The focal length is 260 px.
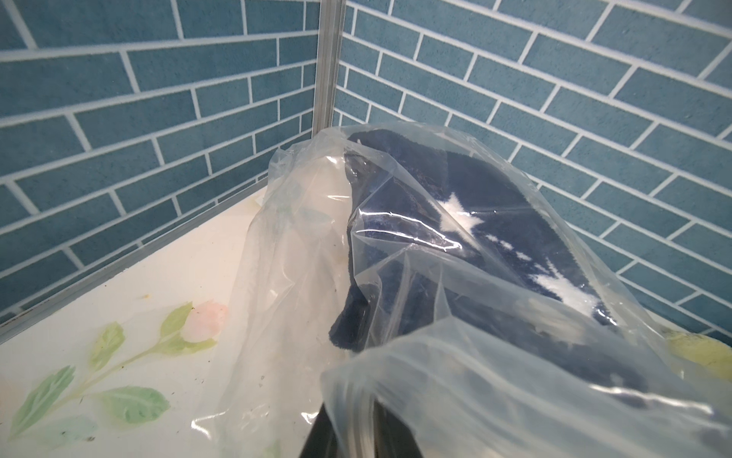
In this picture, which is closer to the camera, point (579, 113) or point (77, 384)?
point (77, 384)

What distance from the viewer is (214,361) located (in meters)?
0.242

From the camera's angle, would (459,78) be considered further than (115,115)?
Yes

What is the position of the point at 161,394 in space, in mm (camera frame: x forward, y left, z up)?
(218, 167, -118)

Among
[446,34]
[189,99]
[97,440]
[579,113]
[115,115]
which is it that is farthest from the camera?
[446,34]

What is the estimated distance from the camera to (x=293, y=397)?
235mm

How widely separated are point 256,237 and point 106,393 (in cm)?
19.6

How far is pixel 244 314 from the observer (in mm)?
277

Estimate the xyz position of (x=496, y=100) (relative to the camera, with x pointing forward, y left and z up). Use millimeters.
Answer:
(392, -213, 207)

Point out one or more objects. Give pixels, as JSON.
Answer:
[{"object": "vacuum bag", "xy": [495, 377]}]

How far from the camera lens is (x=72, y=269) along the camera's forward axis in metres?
0.292

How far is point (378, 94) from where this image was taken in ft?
1.567

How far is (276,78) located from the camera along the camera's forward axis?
415mm

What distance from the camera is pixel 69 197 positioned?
0.259m

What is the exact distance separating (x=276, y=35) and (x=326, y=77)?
12.1cm

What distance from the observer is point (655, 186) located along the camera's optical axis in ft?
1.152

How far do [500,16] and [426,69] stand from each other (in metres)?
0.111

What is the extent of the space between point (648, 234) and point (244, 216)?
0.596 m
